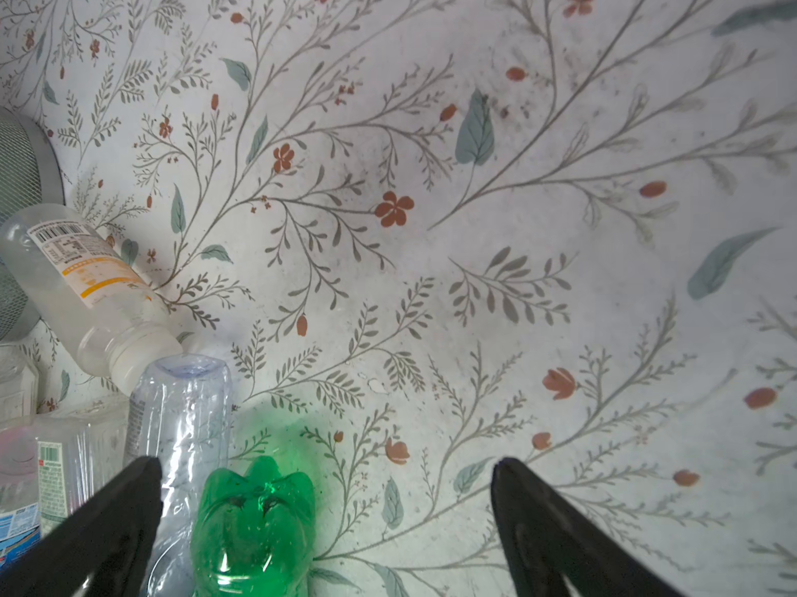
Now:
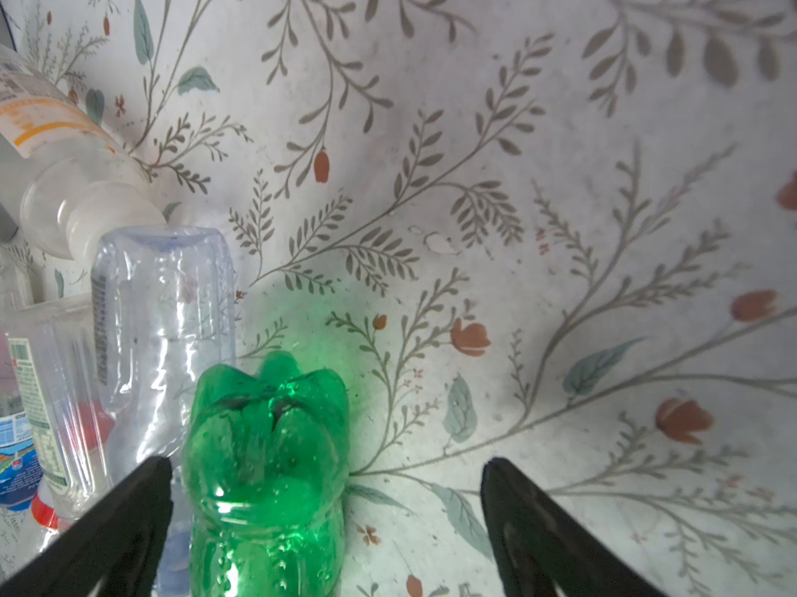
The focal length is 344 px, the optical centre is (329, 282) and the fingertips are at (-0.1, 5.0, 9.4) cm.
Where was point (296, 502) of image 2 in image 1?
[276, 577]
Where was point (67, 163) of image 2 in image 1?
[119, 311]
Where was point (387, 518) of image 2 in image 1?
[342, 596]
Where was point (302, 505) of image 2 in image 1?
[280, 580]
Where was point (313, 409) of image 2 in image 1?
[290, 504]
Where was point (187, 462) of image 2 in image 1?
[196, 545]
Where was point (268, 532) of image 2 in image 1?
out of view
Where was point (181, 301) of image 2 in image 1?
[197, 419]
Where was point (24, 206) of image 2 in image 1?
[83, 341]
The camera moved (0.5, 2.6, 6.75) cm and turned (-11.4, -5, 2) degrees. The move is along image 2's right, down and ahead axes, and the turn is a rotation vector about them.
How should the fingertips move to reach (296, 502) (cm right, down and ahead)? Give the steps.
Same point in image 1: (276, 577)
Lens distortion: small, but non-square pixels can throw off triangulation
Estimated depth ≈ 10.5 cm
Right of the camera ≈ -1.0 cm
Down from the camera ≈ 6.3 cm
Offset = (right, down, depth) - fingertips = (-1.0, 6.3, 10.5) - (-0.1, 5.0, 9.4) = (-0.9, 1.3, 1.1) cm
Between the fingers? maybe
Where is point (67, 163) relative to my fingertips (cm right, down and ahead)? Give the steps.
Same point in image 1: (119, 311)
Lens distortion: small
Without the rotation = (119, 311) rotated by (11.4, 5, -2) degrees = (158, 249)
Parallax in x = 158 - 67 = 91 px
Pixels from centre = 158 - 329 = -171 px
Depth = (focal length · move right - pixels from centre · move ahead) / parallax = (344 · 0.5 - (-171) · 6.75) / 91 = (172 - (-1154.25)) / 91 = 1326.25 / 91 = 14.6 cm
Right of the camera ≈ -11.1 cm
Down from the camera ≈ -4.7 cm
Offset = (right, down, depth) - fingertips = (-11.1, -4.7, 14.6) - (-0.1, 5.0, 9.4) = (-11.0, -9.7, 5.2) cm
Between the fingers? no
